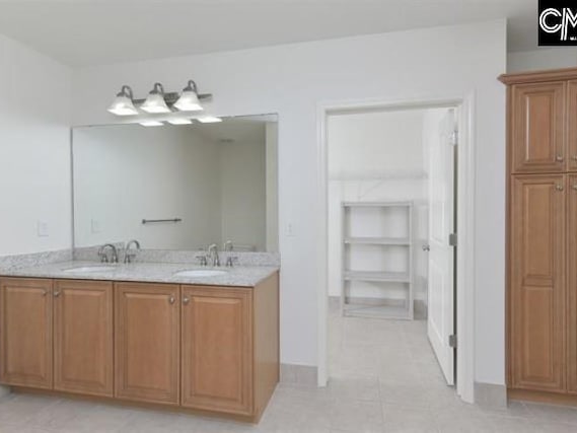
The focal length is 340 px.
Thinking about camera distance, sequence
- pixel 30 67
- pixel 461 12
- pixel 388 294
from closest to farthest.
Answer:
pixel 461 12 → pixel 30 67 → pixel 388 294

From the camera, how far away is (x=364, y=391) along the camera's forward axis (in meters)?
2.34

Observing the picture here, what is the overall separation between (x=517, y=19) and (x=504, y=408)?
2412mm

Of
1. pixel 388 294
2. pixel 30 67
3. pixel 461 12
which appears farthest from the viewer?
pixel 388 294

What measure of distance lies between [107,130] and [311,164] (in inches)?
67.6

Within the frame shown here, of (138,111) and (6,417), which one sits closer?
(6,417)

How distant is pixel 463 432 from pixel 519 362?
1.91ft

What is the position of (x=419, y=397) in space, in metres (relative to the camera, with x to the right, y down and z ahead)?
(0.88, 1.21, 2.27)

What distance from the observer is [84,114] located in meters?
2.86

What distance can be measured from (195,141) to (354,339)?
2326 millimetres

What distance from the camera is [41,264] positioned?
2592 millimetres

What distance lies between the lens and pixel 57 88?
2768 millimetres

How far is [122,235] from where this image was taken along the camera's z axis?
9.34ft

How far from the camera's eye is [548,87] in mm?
2009

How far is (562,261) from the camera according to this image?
200 cm

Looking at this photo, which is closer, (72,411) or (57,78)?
(72,411)

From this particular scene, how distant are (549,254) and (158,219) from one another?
275cm

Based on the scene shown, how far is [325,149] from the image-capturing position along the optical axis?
2.38m

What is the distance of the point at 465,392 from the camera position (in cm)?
217

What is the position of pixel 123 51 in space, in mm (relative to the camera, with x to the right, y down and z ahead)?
(-1211, -1214, 2565)

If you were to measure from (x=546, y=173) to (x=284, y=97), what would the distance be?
5.72 ft

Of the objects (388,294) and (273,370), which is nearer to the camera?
(273,370)

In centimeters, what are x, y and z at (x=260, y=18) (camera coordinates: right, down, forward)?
(-17, -122, 213)
